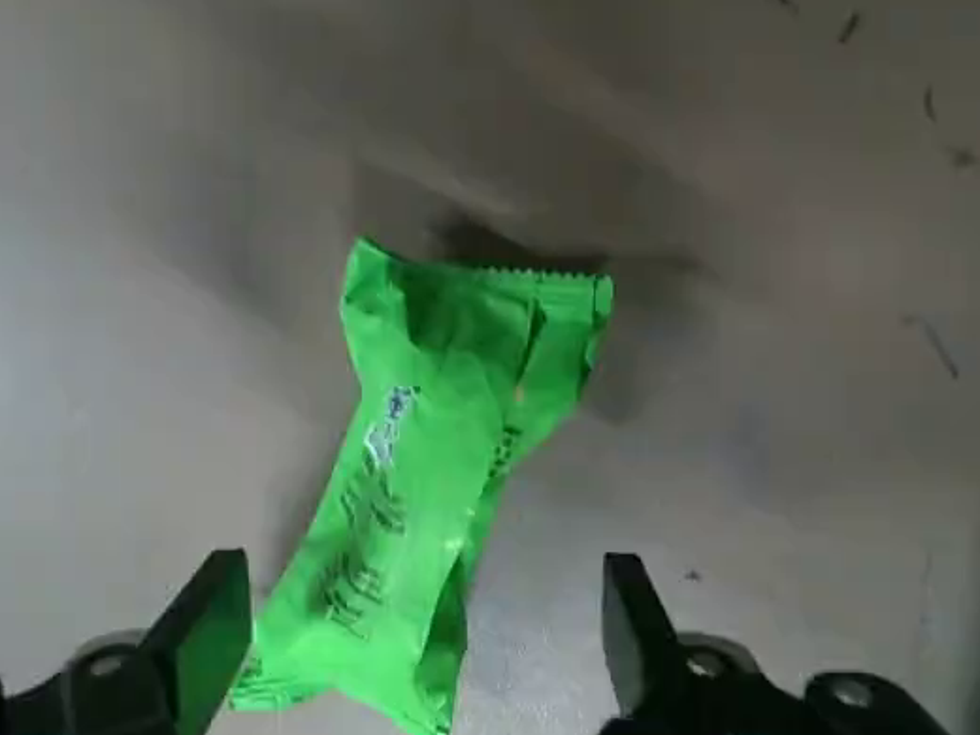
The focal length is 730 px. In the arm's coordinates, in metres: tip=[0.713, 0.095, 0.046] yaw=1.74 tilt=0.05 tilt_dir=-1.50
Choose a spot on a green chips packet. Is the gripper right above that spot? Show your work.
Green chips packet: at (473, 359)
Going straight down, the gripper lands at: (429, 569)
Error right in the image ≈ 0.010 m
Error up in the image ≈ 0.046 m
Image right, in the arm's axes = (cos(yaw), sin(yaw)) = (cos(1.74), sin(1.74)) = (-0.168, 0.986)
Image up, in the arm's axes = (-sin(yaw), cos(yaw)) = (-0.986, -0.168)
Move = error right × image right + error up × image up = 0.010 × (-0.168, 0.986) + 0.046 × (-0.986, -0.168) = (-0.047, 0.002) m
Goal = tip + move = (0.713, 0.095) + (-0.047, 0.002) = (0.666, 0.097) m
Distance to move = √((-0.047)² + 0.002²) = 0.047 m
Lined up (within 0.02 m)? 0.047 ≥ 0.02, so no
